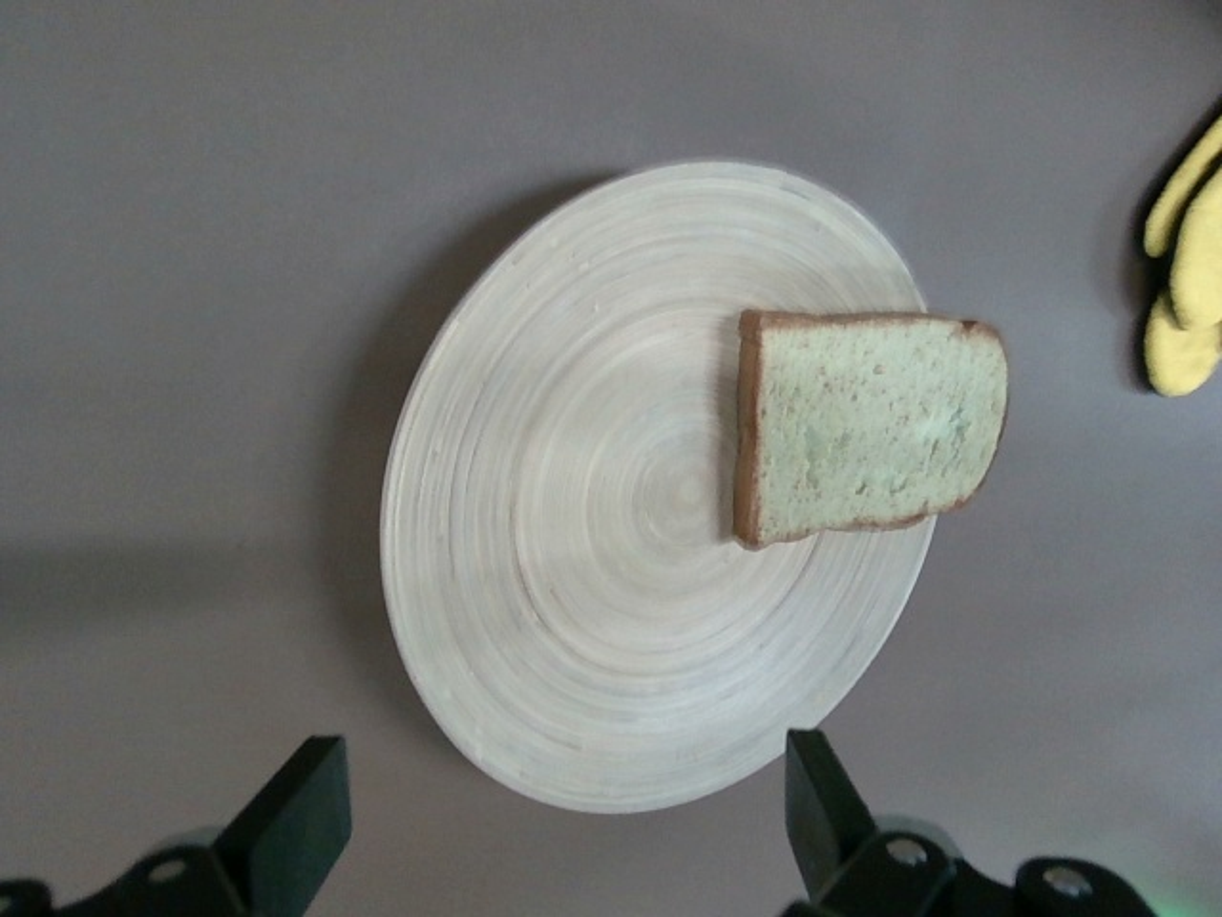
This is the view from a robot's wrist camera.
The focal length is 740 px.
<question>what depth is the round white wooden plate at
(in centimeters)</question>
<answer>34.8</answer>
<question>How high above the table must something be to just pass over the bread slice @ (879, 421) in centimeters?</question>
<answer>6.2</answer>
